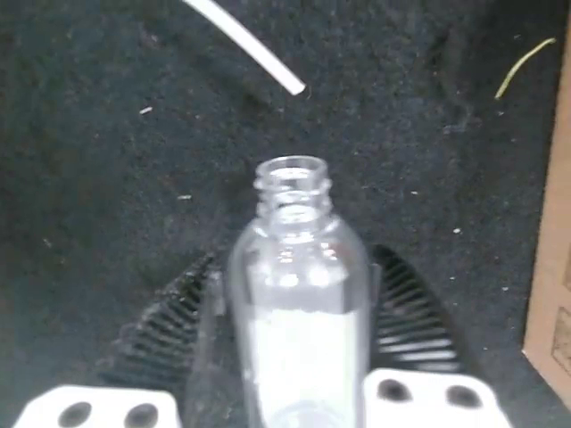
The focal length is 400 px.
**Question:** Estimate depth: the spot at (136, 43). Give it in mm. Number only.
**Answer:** 112

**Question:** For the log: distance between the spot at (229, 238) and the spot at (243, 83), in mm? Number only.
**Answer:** 51

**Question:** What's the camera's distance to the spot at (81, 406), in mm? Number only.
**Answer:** 75

